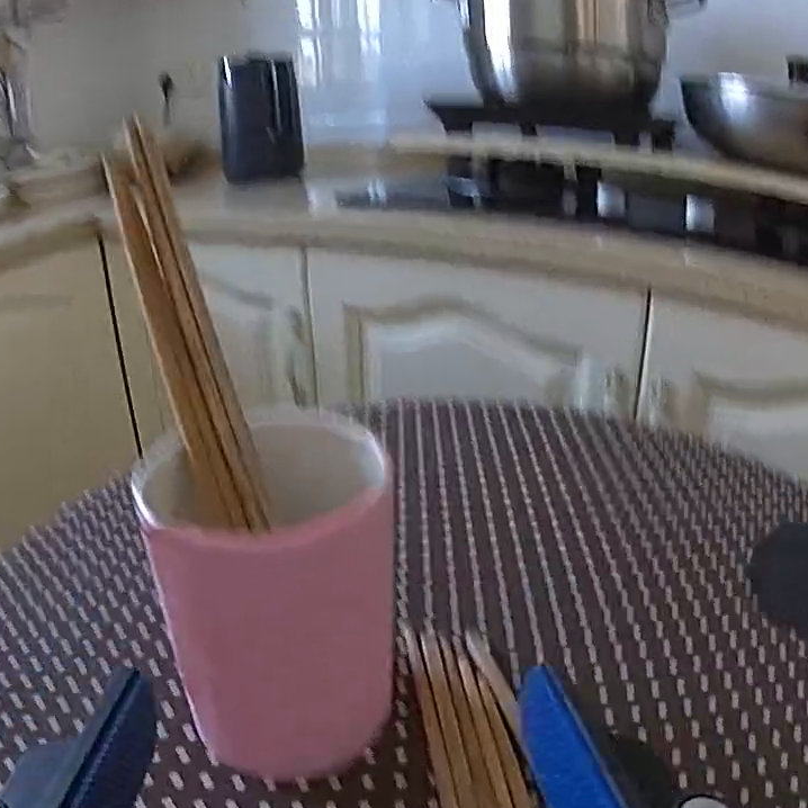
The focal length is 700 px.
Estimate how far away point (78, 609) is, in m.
0.313
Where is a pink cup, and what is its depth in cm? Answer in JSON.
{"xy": [283, 619], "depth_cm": 19.1}
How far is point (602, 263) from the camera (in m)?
0.565
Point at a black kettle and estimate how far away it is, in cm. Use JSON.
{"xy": [258, 90], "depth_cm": 95.6}
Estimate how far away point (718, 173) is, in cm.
56.0
